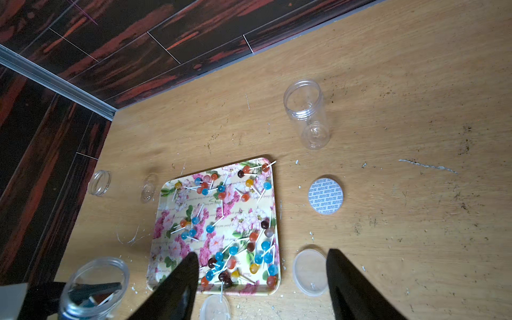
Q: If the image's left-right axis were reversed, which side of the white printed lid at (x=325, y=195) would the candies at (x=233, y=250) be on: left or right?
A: right
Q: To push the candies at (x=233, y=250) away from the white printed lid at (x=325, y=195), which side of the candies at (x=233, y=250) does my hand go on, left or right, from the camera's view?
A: right
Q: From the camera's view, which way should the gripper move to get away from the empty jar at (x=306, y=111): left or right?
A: left
